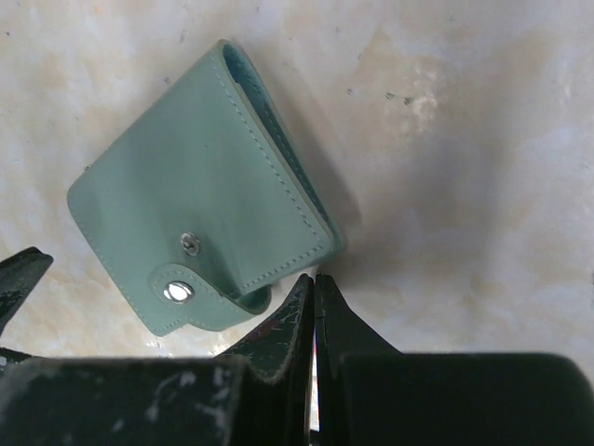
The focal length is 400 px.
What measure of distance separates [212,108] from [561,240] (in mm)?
111

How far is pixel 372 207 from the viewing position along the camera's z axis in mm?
133

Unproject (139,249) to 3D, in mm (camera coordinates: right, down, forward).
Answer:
(-61, 10, 162)

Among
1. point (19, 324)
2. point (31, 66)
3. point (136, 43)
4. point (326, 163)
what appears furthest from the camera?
point (19, 324)

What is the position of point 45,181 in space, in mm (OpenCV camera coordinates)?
(-128, -21, 213)

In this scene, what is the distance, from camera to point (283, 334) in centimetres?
8.9

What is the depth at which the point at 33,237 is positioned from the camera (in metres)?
0.24

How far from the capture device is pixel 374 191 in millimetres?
131

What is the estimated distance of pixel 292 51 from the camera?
0.13 meters

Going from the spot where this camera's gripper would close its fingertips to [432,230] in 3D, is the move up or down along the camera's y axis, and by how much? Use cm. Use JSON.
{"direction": "up", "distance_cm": 1.9}

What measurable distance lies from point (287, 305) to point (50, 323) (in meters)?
0.22

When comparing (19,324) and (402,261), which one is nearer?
(402,261)

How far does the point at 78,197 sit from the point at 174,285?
6.4 centimetres

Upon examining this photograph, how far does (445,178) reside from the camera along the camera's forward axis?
4.69 inches

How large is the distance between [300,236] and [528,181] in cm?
6.9

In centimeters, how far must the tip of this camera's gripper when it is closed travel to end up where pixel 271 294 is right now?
2.4

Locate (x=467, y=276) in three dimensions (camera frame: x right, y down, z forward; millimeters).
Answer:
(55, 17, 126)

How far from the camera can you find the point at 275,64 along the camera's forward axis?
13.3 centimetres

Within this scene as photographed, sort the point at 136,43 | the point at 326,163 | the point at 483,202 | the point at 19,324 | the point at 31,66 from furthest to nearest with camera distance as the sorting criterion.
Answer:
the point at 19,324
the point at 31,66
the point at 136,43
the point at 326,163
the point at 483,202

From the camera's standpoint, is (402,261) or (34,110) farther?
(34,110)

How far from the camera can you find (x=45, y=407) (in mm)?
33

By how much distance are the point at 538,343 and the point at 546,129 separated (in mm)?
67

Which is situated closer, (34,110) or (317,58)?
(317,58)

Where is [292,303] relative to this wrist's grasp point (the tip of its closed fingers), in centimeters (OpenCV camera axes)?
(-0.9, 0.1, -3.8)

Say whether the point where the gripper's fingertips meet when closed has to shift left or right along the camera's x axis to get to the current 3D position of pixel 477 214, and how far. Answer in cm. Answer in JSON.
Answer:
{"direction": "right", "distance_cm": 4.7}

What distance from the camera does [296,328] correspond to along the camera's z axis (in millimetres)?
92

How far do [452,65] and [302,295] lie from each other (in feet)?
0.25
